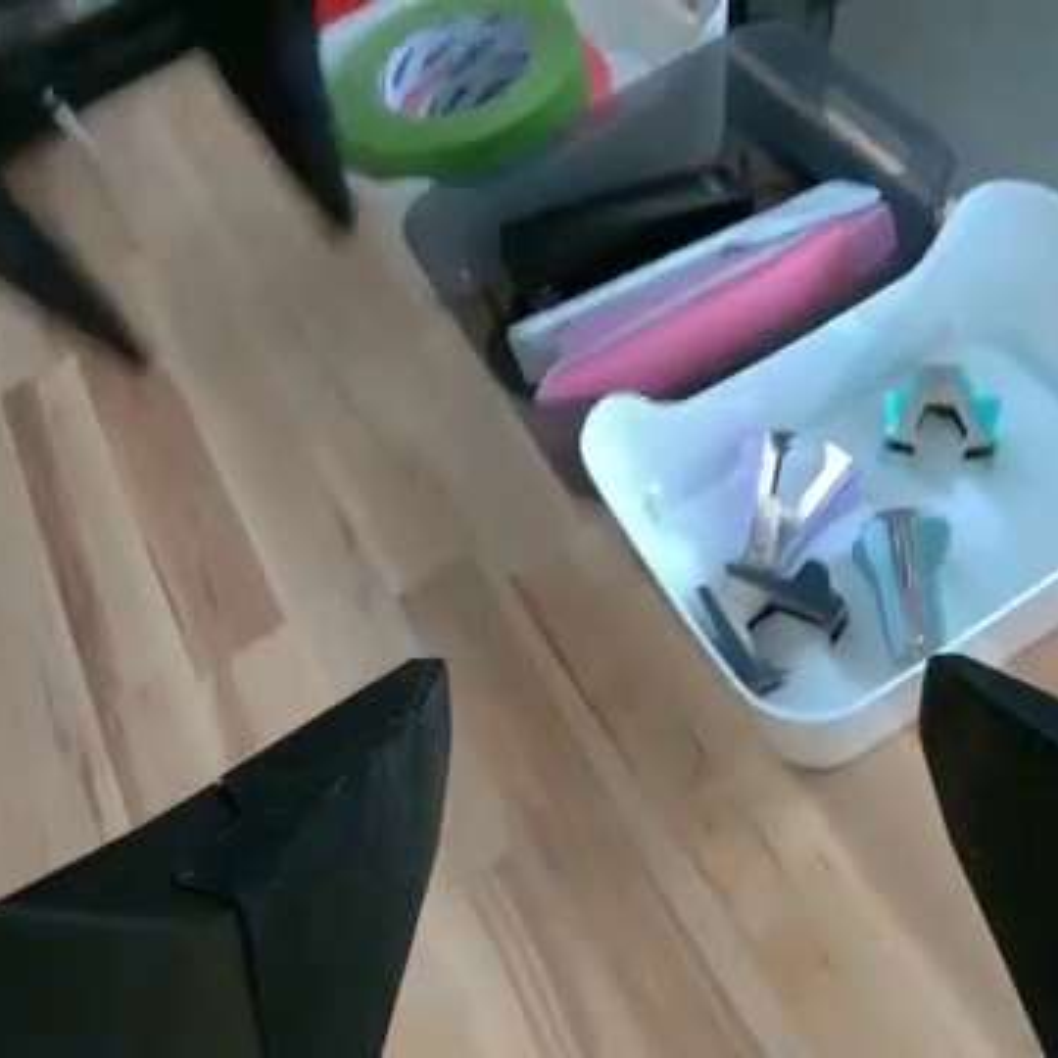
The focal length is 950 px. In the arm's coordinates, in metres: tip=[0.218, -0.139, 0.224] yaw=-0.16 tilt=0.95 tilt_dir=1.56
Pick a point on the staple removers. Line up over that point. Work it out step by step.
Staple removers: pixel (789, 595)
Spot straight below the gripper: (787, 981)
Error right in the picture ≈ 0.014 m
Error up in the picture ≈ 0.125 m
Picture right, in the arm's axes = (cos(yaw), sin(yaw)) = (cos(-0.16), sin(-0.16)) = (0.987, -0.159)
Picture up, in the arm's axes = (-sin(yaw), cos(yaw)) = (0.159, 0.987)
Move = error right * picture right + error up * picture up = 0.014 * (0.987, -0.159) + 0.125 * (0.159, 0.987) = (0.034, 0.121) m
Goal = tip + move = (0.218, -0.139) + (0.034, 0.121) = (0.252, -0.018) m
Distance to move = sqrt(0.034^2 + 0.121^2) = 0.126 m
Lined up before the move (within 0.02 m)? 0.126 >= 0.02, so no
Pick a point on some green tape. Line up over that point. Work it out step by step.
Green tape: pixel (448, 69)
Spot straight below the gripper: (787, 981)
Error right in the picture ≈ -0.119 m
Error up in the picture ≈ 0.388 m
Picture right, in the arm's axes = (cos(yaw), sin(yaw)) = (cos(-0.16), sin(-0.16)) = (0.987, -0.159)
Picture up, in the arm's axes = (-sin(yaw), cos(yaw)) = (0.159, 0.987)
Move = error right * picture right + error up * picture up = -0.119 * (0.987, -0.159) + 0.388 * (0.159, 0.987) = (-0.056, 0.402) m
Goal = tip + move = (0.218, -0.139) + (-0.056, 0.402) = (0.162, 0.263) m
Distance to move = sqrt((-0.056)^2 + 0.402^2) = 0.406 m
Lined up before the move (within 0.02 m)? 0.406 >= 0.02, so no
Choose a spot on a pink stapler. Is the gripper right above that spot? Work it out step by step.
Pink stapler: pixel (715, 295)
Spot straight below the gripper: (787, 981)
Error right in the picture ≈ -0.002 m
Error up in the picture ≈ 0.241 m
Picture right, in the arm's axes = (cos(yaw), sin(yaw)) = (cos(-0.16), sin(-0.16)) = (0.987, -0.159)
Picture up, in the arm's axes = (-sin(yaw), cos(yaw)) = (0.159, 0.987)
Move = error right * picture right + error up * picture up = -0.002 * (0.987, -0.159) + 0.241 * (0.159, 0.987) = (0.036, 0.238) m
Goal = tip + move = (0.218, -0.139) + (0.036, 0.238) = (0.254, 0.099) m
Distance to move = sqrt(0.036^2 + 0.238^2) = 0.241 m
Lined up (within 0.02 m)? 0.241 >= 0.02, so no
